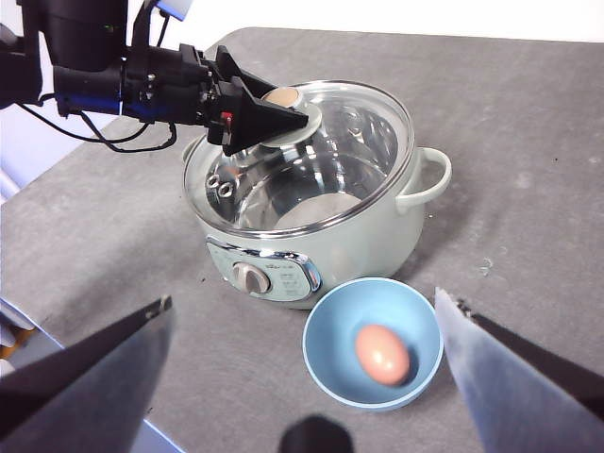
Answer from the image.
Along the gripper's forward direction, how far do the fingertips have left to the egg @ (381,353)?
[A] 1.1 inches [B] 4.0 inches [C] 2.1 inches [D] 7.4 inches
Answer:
[D]
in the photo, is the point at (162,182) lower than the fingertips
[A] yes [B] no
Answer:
[B]
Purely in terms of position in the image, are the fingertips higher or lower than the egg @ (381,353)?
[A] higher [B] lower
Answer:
[A]
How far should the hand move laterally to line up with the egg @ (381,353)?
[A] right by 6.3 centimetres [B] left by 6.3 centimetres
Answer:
[A]
